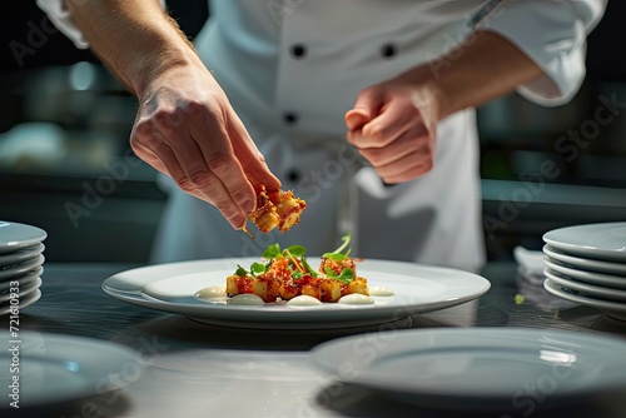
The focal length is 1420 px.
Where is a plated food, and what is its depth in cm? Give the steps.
Pixel: (299, 275)
Edges: (227, 278), (363, 278)
Apparent size = 363 - 227 = 136 px
Physical size ≈ 10.5 cm
Distance = focal length * physical size / apparent size = 1420 * 10.5 / 136 = 109.6 cm
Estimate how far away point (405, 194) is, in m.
1.598
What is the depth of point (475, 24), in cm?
141.2
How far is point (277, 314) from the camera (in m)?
0.991
